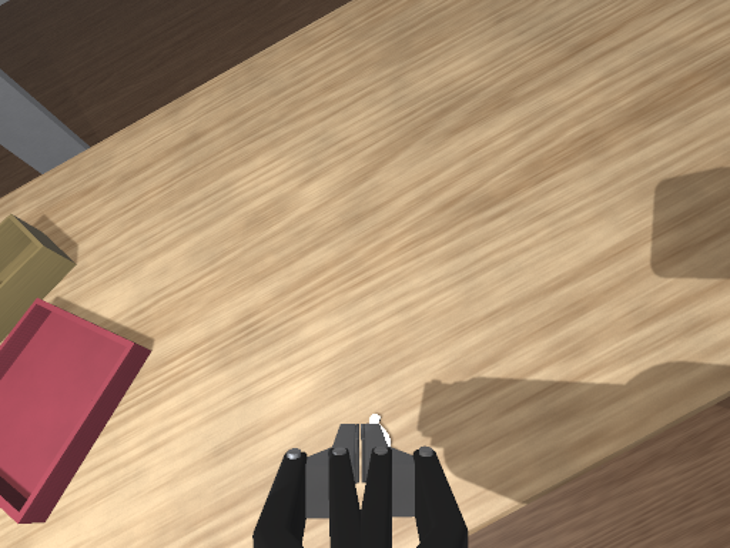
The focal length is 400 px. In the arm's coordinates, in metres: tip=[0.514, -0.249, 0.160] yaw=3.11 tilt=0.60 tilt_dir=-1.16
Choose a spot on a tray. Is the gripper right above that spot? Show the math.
Tray: pixel (53, 401)
Going straight down, the gripper lands at: (395, 458)
Gap right in the picture ≈ -0.268 m
Gap up in the picture ≈ 0.052 m
Picture right, in the arm's axes = (cos(yaw), sin(yaw)) = (cos(3.11), sin(3.11)) = (-1.000, 0.032)
Picture up, in the arm's axes = (-sin(yaw), cos(yaw)) = (-0.032, -1.000)
Move = gap right × picture right + gap up × picture up = -0.268 × (-1.000, 0.032) + 0.052 × (-0.032, -1.000) = (0.266, -0.061) m
New position = tip + move = (0.514, -0.249) + (0.266, -0.061) = (0.780, -0.310) m
Distance to move = √(0.266² + (-0.061)²) = 0.273 m
Lined up (within 0.02 m)? 0.273 ≥ 0.02, so no
